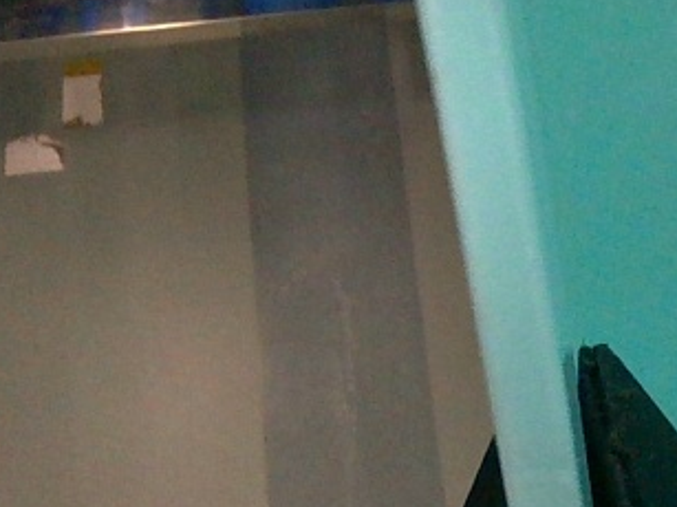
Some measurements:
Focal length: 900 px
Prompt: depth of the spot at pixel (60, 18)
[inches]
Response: 34.2 in

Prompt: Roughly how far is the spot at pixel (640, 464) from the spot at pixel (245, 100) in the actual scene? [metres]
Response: 1.036 m

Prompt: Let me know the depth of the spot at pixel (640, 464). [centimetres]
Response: 7.6 cm

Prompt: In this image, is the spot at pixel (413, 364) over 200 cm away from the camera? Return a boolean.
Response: False

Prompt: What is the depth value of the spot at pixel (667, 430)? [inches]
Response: 3.1 in

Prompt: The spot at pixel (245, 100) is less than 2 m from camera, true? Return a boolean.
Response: True

